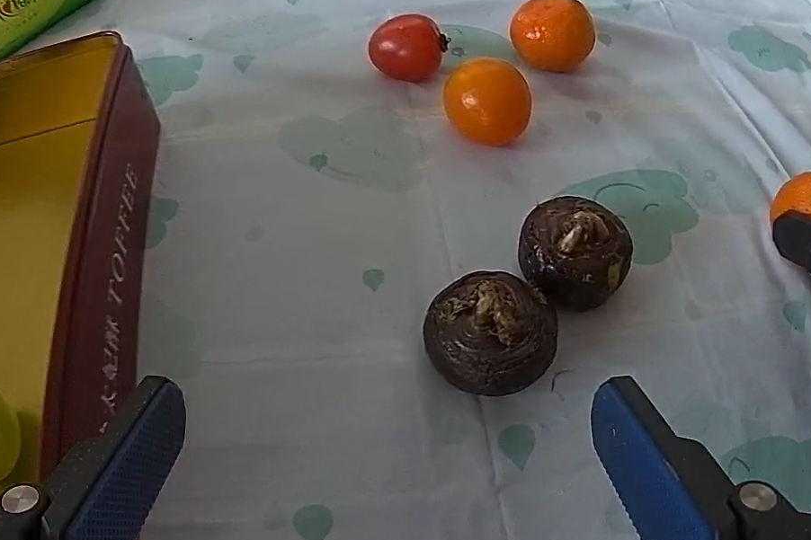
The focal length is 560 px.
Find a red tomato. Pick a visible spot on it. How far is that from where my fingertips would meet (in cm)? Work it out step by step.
Where the fingertips would meet: pixel (386, 374), depth ~ 13.1 cm
Red tomato: pixel (408, 47), depth ~ 23.4 cm
Forward = object depth - fingertip depth = 23.4 - 13.1 = 10.3 cm
Right of the fingertips ~ 1.0 cm
Down from the fingertips ~ -11.5 cm
Total distance = sqrt(forward**2 + right**2 + down**2) = sqrt(10.3**2 + 1.0**2 + (-11.5)**2) = 15.5 cm
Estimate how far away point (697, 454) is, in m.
0.078
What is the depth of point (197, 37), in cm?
28.4
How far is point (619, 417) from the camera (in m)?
0.096
